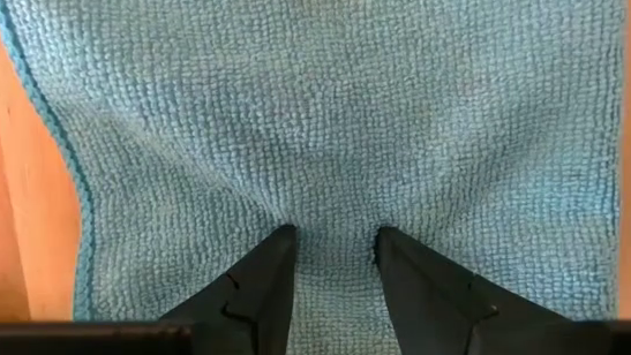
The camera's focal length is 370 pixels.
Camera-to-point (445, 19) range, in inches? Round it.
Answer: 4
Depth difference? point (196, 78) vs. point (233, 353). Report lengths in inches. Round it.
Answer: 2
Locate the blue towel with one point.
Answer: (331, 217)
